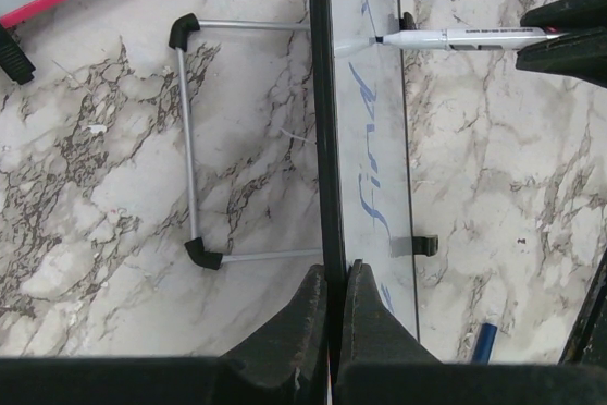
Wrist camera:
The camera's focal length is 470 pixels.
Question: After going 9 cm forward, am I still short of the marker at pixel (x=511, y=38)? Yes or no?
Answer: yes

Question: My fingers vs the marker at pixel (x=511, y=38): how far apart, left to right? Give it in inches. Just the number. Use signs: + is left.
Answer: -2.9

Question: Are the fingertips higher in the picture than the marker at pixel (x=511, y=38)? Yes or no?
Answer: no

